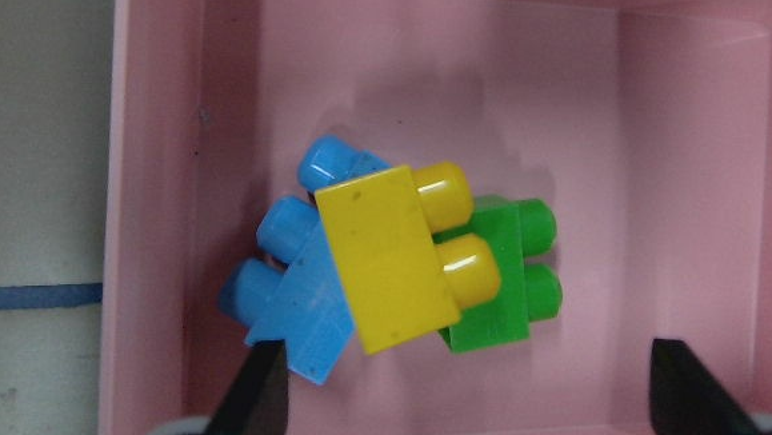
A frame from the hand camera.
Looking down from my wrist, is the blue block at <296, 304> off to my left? Yes
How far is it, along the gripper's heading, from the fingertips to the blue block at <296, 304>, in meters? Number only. 0.098
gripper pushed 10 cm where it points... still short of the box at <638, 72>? Yes
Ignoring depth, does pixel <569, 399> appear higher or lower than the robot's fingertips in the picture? Lower
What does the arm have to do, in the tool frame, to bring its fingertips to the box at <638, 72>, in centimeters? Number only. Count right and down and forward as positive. (9.9, -6.7, 17.9)
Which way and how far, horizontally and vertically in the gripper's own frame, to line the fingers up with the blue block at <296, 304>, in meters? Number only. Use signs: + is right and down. (-0.068, 0.029)
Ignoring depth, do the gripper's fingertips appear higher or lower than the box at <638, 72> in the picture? Lower
